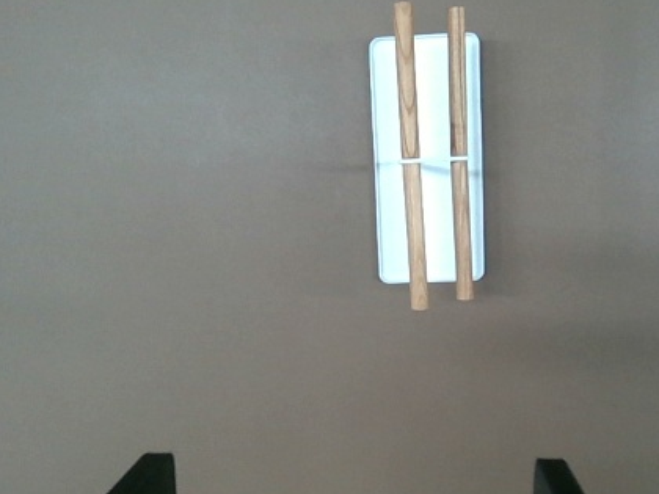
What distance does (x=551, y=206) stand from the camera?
0.588 metres

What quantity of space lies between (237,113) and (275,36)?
0.084m

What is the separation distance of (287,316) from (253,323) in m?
0.038

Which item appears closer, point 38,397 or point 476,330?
point 476,330

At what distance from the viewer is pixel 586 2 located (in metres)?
0.561

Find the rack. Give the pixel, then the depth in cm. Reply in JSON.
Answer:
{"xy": [432, 118], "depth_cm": 58.0}

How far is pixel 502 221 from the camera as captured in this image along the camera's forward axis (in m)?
0.597

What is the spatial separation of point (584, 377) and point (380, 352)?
214 millimetres

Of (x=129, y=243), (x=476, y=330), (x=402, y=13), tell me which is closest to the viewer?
(x=402, y=13)

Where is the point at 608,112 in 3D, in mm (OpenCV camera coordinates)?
(271, -132, 570)

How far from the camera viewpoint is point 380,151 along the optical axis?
0.604 metres

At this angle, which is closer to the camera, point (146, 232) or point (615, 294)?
point (615, 294)

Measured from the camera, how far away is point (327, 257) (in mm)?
628

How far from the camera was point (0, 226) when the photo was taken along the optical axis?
673 millimetres

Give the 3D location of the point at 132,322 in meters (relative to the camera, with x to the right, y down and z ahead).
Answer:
(-0.207, 0.080, 0.666)

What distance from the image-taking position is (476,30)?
58.0 cm

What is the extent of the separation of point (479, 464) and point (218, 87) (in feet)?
1.558

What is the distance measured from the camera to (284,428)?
2.153 ft
